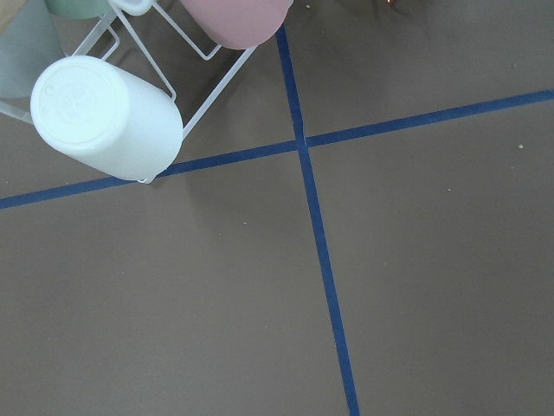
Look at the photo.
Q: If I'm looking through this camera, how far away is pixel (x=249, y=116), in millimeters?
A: Around 383 mm.
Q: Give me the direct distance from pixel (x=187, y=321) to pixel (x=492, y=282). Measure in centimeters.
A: My estimate is 28.7 cm.
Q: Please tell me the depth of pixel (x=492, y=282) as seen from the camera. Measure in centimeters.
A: 37.0 cm, roughly.
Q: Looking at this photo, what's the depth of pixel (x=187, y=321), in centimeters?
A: Roughly 38.4 cm.
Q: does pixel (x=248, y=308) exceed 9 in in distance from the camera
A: Yes.
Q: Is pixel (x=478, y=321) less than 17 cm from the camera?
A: No.
